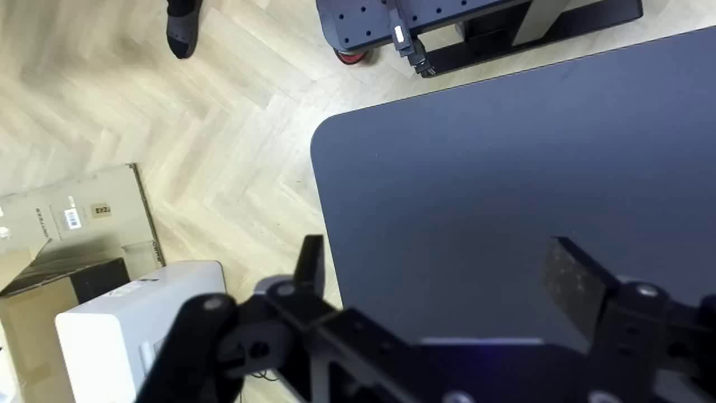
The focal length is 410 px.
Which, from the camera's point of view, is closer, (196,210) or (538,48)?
(538,48)

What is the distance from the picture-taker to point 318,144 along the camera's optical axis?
2.050ft

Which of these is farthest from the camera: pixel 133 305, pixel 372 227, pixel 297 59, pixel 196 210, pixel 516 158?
pixel 196 210

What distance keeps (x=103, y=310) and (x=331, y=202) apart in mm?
916

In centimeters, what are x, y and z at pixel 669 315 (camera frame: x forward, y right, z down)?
(10.9, 8.2, 3.0)

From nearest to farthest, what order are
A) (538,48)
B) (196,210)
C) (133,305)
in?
(538,48) < (133,305) < (196,210)

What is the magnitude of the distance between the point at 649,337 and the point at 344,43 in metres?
0.735

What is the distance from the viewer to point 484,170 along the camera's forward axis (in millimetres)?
577

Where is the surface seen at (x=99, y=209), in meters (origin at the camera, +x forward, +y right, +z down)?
(1.654, -1.049, 0.023)

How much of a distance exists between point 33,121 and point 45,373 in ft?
3.357

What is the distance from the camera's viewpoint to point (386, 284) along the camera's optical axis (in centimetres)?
64.5

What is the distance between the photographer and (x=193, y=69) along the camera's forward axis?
146.4cm

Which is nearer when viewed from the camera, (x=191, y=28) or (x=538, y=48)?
(x=538, y=48)

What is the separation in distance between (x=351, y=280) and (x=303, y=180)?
2.673 ft

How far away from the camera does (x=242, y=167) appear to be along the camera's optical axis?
4.862 ft

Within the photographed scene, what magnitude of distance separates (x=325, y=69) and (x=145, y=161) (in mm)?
807

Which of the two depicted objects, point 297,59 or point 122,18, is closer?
point 297,59

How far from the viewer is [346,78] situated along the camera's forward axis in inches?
52.22

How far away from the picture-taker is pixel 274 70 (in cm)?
138.6

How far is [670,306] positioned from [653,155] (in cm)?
50.7

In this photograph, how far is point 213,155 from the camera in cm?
150.5

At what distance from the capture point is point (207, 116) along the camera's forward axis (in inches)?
58.43

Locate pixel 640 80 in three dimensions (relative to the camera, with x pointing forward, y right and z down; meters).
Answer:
(0.510, 0.348, -0.152)
